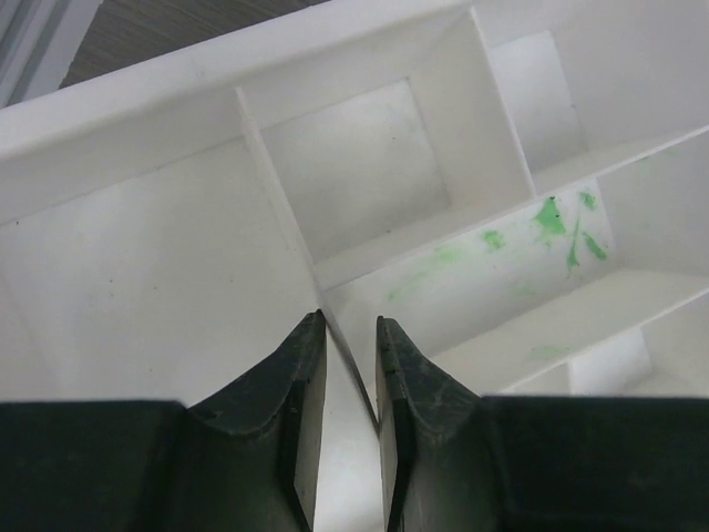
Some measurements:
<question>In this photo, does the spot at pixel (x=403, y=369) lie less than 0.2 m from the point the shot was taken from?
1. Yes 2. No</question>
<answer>1</answer>
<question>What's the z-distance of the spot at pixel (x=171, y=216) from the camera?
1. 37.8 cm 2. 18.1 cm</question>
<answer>2</answer>
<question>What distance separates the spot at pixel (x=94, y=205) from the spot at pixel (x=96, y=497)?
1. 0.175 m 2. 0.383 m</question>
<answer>1</answer>
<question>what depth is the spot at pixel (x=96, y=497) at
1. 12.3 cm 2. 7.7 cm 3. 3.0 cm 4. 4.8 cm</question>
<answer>3</answer>
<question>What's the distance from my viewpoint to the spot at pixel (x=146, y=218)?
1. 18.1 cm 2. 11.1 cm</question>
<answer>1</answer>
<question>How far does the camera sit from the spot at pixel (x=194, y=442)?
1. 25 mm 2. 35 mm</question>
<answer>2</answer>
